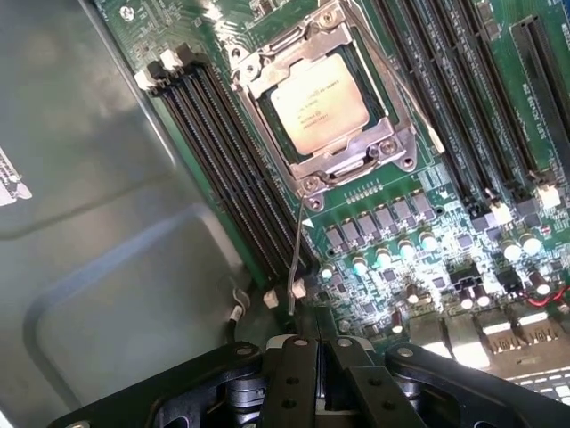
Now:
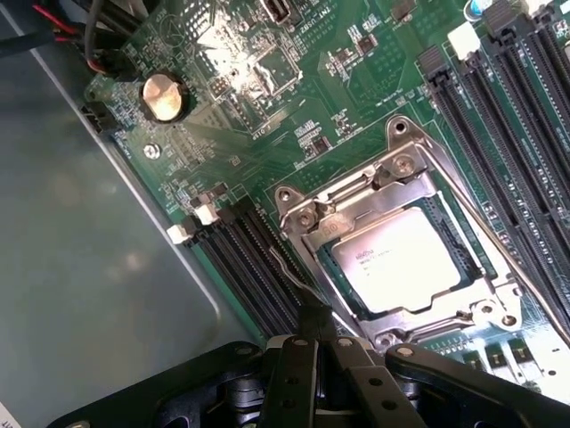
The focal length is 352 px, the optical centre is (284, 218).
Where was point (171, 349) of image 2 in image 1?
[128, 168]
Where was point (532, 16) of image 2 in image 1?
out of view
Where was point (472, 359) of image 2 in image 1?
[381, 203]
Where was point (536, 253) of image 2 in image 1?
[426, 97]
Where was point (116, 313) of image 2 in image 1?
[84, 120]
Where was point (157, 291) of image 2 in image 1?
[121, 124]
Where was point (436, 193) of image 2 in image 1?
[352, 41]
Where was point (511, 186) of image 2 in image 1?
[409, 41]
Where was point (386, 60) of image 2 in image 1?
out of view
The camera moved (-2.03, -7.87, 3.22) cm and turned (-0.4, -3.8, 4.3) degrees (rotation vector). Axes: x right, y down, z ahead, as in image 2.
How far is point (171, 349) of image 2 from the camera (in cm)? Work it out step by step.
Match in image 1: (128, 168)
Lens distortion: small
Without the rotation = (128, 168) rotated by (0.4, 3.8, -4.3) degrees = (152, 178)
Parallax in y = 178 - 349 = -171 px
Pixels from centre = 178 - 218 = -40 px
Depth = (focal length * move down - pixels from centre * move ahead) / parallax = (352 * (-7.87) - (-40) * 3.22) / (-171) = (-2770.24 - (-128.8)) / (-171) = -2641.44 / (-171) = 15.4 cm
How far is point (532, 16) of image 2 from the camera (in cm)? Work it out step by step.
Match in image 1: out of view, so can't triangulate
Estimated depth ≈ 10.0 cm
